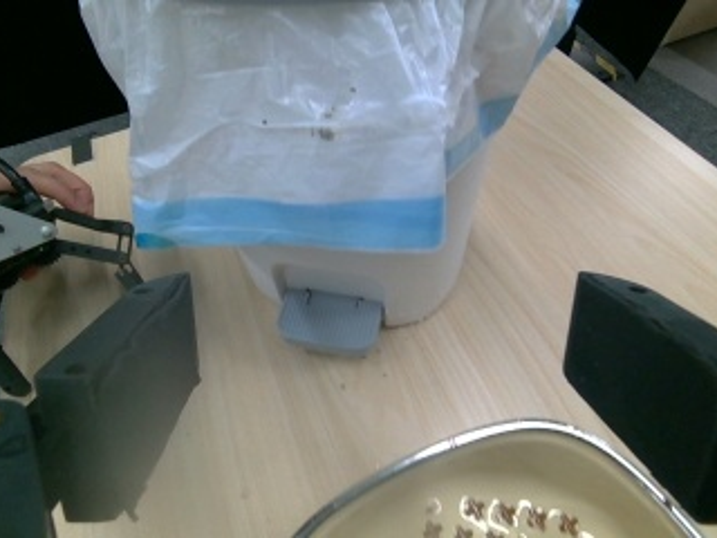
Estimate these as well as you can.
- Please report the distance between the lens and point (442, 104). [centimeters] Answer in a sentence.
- Point (442, 104) sits 14.9 cm from the camera.
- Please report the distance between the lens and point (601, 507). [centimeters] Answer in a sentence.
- Point (601, 507) sits 18.0 cm from the camera.
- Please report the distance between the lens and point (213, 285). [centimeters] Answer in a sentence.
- Point (213, 285) sits 38.5 cm from the camera.
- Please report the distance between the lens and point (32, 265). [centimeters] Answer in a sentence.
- Point (32, 265) sits 32.7 cm from the camera.
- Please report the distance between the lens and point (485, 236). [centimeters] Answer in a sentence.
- Point (485, 236) sits 40.0 cm from the camera.
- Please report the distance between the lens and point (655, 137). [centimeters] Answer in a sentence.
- Point (655, 137) sits 45.9 cm from the camera.
